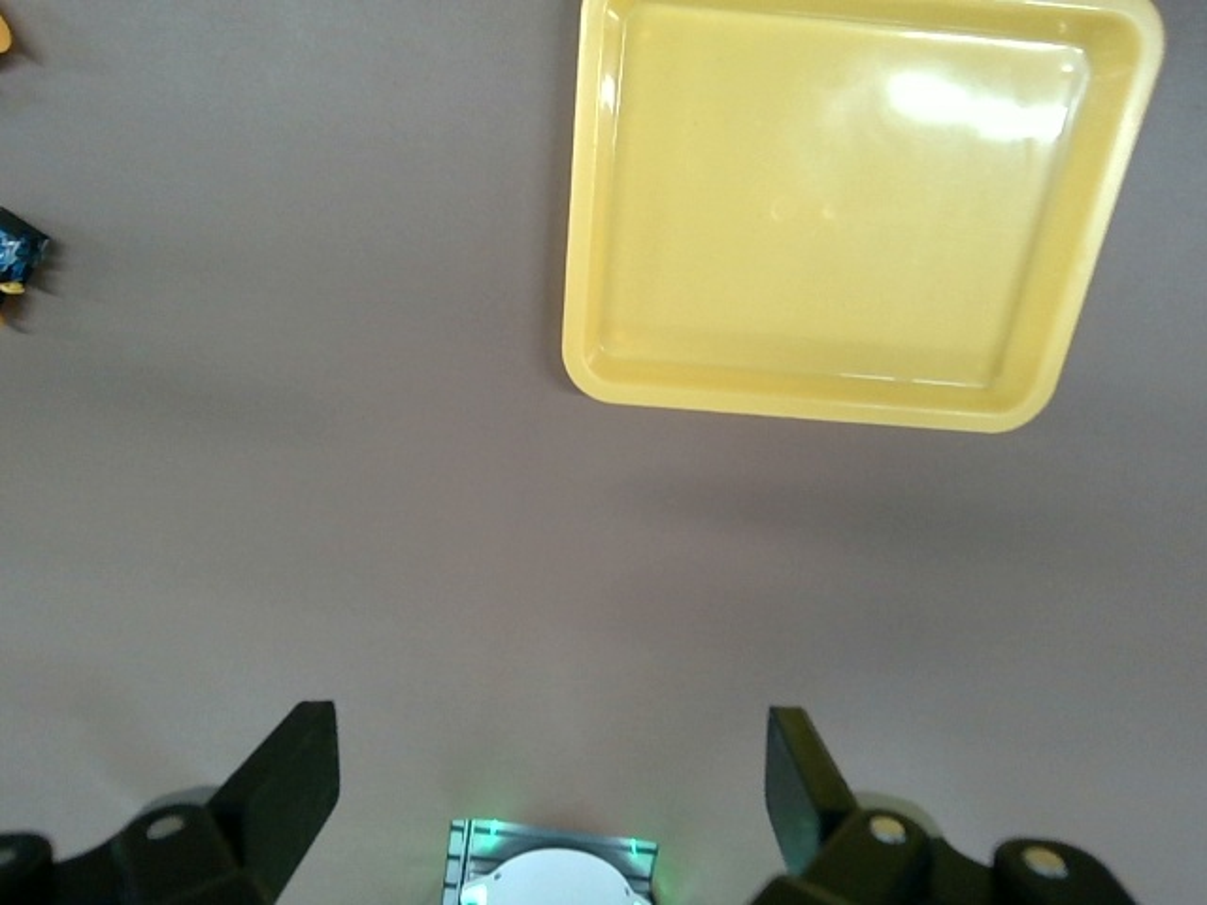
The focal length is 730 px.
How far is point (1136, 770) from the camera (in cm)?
64.6
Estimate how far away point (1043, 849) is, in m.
0.097
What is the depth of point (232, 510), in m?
0.558
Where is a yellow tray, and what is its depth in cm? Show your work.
Pixel: (859, 206)
Edge pixels: (572, 188), (1110, 219)
Size in the image = √((1110 − 572)² + (219 − 188)²) = 539 px
True size ≈ 33.4 cm
Distance from the camera = focal length × true size ÷ size in the image = 730 × 33.4 ÷ 539 = 45.2 cm
